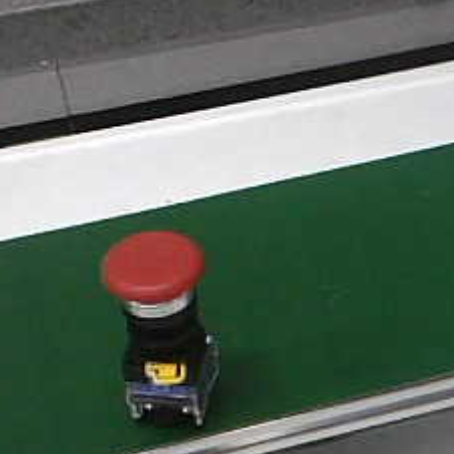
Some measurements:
What's the actual width across the red button at (155, 266), in mm? Answer: 36 mm
Tell me the distance from the viewpoint to the red button at (155, 266). Answer in mm. Answer: 357 mm
